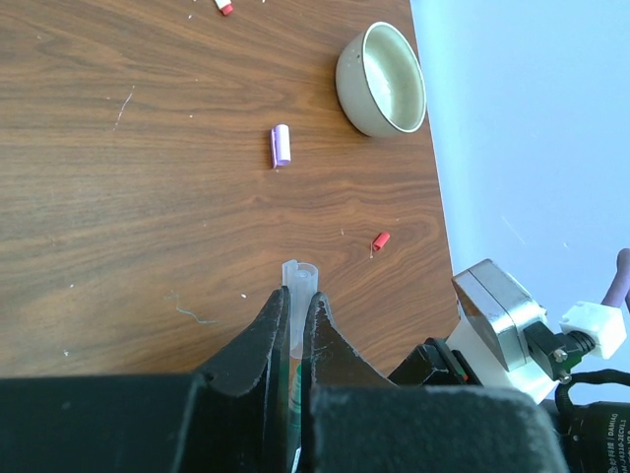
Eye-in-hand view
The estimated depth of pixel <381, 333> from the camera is 52.4 centimetres.
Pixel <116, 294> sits 29.2 centimetres from the camera.
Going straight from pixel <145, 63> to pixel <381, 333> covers 41.4 centimetres.
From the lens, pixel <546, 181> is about 62.2 centimetres away.
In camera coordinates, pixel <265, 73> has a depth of 42.0 centimetres.
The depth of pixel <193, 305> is 33.6 centimetres.
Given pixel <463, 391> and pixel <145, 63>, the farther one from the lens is pixel <145, 63>.
